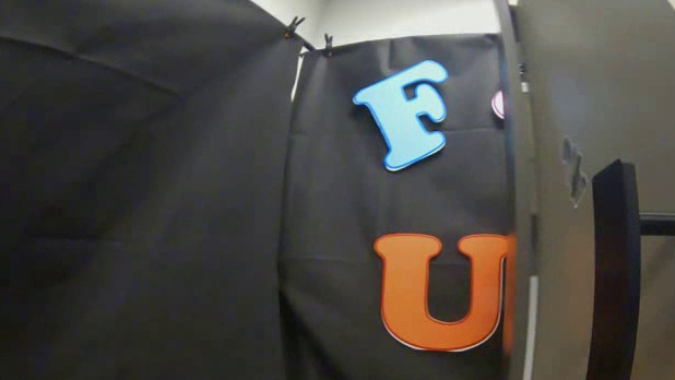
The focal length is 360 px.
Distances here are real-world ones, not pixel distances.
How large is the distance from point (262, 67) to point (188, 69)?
0.821ft

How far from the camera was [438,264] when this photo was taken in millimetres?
743

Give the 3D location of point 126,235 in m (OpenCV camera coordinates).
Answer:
(-0.399, 0.071, 0.559)

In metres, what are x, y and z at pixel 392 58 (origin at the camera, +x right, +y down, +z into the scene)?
(0.145, -0.469, 1.012)

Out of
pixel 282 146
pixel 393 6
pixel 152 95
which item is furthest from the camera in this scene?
pixel 393 6

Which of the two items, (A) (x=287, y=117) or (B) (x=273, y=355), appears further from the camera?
(A) (x=287, y=117)

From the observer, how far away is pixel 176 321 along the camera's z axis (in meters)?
0.597

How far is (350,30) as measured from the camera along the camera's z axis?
59.75 inches

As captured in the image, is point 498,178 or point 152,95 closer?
point 152,95

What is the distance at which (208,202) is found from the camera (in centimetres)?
72.5

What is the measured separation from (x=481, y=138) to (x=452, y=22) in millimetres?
826

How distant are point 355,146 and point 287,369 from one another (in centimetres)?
68.8

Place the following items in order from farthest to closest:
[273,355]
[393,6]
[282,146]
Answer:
[393,6] > [282,146] > [273,355]

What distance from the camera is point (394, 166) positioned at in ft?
2.915

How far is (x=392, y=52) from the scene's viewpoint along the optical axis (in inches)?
40.12

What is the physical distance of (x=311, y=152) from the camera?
95.1 centimetres

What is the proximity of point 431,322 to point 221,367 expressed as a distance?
48.8 centimetres

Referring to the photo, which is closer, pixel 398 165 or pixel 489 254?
pixel 489 254

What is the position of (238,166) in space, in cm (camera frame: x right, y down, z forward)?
(-23.7, -6.8, 81.1)

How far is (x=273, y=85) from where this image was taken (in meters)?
0.939

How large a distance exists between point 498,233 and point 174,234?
70.5 centimetres

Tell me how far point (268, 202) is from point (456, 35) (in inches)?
31.00

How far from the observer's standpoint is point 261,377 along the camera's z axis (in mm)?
718
